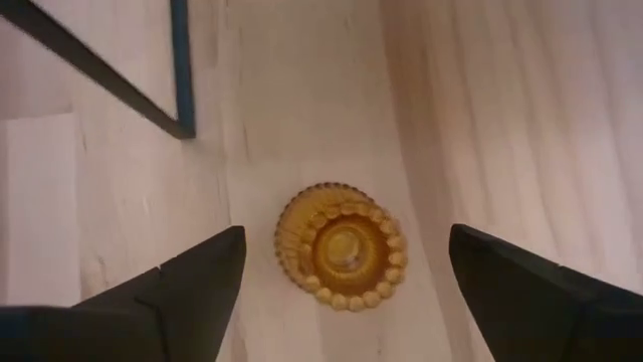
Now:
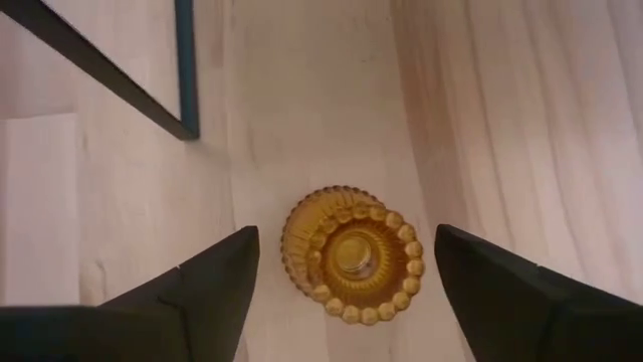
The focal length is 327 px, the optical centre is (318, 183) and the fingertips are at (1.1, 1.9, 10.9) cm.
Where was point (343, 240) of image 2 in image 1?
[333, 234]
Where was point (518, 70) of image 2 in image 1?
[502, 71]
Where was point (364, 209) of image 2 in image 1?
[351, 205]
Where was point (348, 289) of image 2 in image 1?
[337, 279]
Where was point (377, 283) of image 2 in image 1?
[364, 274]
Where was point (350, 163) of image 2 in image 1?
[340, 160]
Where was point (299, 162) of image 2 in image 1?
[292, 160]
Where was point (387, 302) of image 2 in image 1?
[372, 290]
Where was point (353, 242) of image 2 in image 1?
[342, 237]
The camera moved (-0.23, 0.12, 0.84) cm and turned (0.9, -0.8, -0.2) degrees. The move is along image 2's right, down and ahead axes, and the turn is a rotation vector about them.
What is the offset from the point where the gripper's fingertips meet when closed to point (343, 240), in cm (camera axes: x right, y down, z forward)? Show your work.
Same point in image 1: (333, 234)
Lens distortion: small
Without the rotation = (333, 234) rotated by (-0.9, 0.8, 0.2) degrees = (337, 239)
Disparity in x = 337 - 343 = -6 px, too small to triangulate
Depth ~ 10.6 cm
Right of the camera = (x - centre x) * depth / focal length = (343 - 318) * 10.6 / 327 = 0.8 cm
Down from the camera = (y - centre y) * depth / focal length = (240 - 183) * 10.6 / 327 = 1.8 cm
From the fingertips = (right, down, depth) - fingertips = (0.8, 1.8, 10.6) - (1.1, 1.9, 10.9) = (-0.3, -0.1, -0.3) cm
Between the fingers? yes
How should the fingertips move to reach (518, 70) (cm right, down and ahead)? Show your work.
Same point in image 1: (502, 71)
Lens distortion: small
Without the rotation = (502, 71) rotated by (-0.9, 0.8, 0.2) degrees = (507, 76)
Disparity in x = 507 - 518 = -11 px
Pixels from centre = 507 - 318 = 189 px
Depth = (focal length * move right - pixels from centre * move ahead) / disparity = (327 * (-0.23) - 189 * 0.84) / (-11) = (-75.21 - 158.76) / (-11) = -233.97 / (-11) = 21.3 cm
Right of the camera ~ 13.2 cm
Down from the camera ~ -7.4 cm
From the fingertips = (right, down, depth) - fingertips = (13.2, -7.4, 21.3) - (1.1, 1.9, 10.9) = (12.1, -9.3, 10.4) cm
Between the fingers? no
